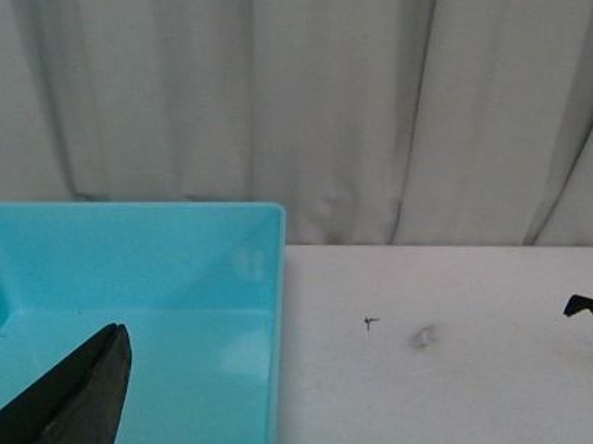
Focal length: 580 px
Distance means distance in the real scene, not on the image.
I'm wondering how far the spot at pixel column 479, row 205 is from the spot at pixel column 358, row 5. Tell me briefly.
I get 0.230 m.
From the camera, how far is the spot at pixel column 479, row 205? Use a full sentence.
The spot at pixel column 479, row 205 sits about 0.543 m away.
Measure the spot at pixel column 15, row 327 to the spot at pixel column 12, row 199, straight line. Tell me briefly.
Looks like 0.125 m.
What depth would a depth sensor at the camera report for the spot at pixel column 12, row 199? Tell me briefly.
Approximately 0.529 m.
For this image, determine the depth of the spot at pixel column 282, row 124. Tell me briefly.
It's about 0.476 m away.
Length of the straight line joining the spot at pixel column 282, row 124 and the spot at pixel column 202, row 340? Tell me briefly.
Estimated: 0.186 m.
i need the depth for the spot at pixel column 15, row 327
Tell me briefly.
The depth is 0.472 m.
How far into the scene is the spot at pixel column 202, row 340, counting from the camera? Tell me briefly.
That's 0.459 m.
